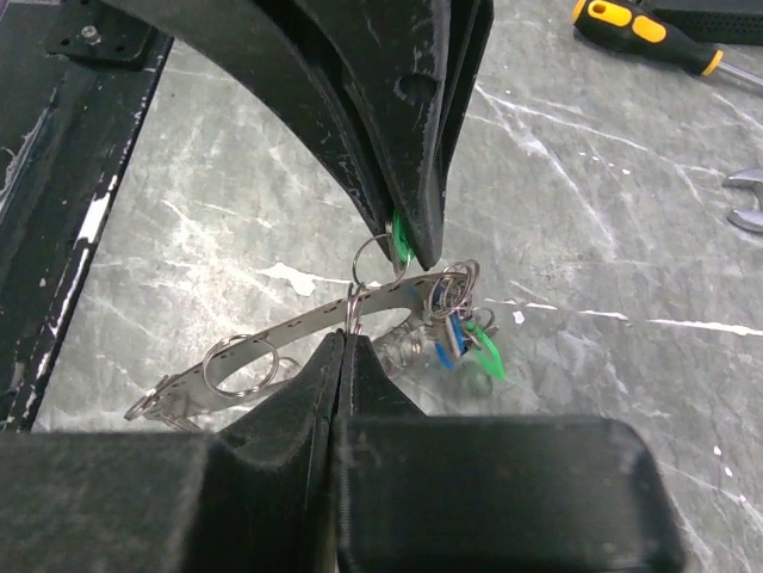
[request] Relative to the hand, does the screwdriver fall on the left or right?
Options: right | left
[reply] right
[request] How far is it, along the gripper's heading, from the fingertips to the screwdriver?
Options: 17cm | 10cm | 6cm | 27cm
[reply] 27cm
